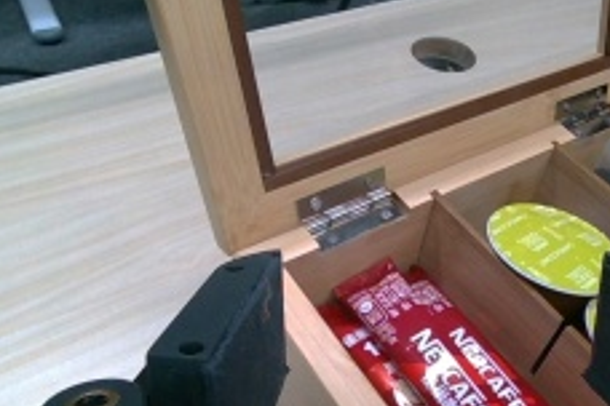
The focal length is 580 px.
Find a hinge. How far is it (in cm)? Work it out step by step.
Pixel: (357, 207)
Endpoints: (340, 185), (360, 232)
Apparent span = √((360 - 340)² + (232 - 185)²) = 51 px
True span ≈ 1.9 cm
Distance = focal length · true span / apparent span = 580 · 1.9 / 51 = 21.6 cm
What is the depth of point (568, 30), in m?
0.27
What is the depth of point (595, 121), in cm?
27.4
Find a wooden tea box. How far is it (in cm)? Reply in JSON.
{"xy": [386, 110], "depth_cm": 22.1}
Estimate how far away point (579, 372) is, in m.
0.19
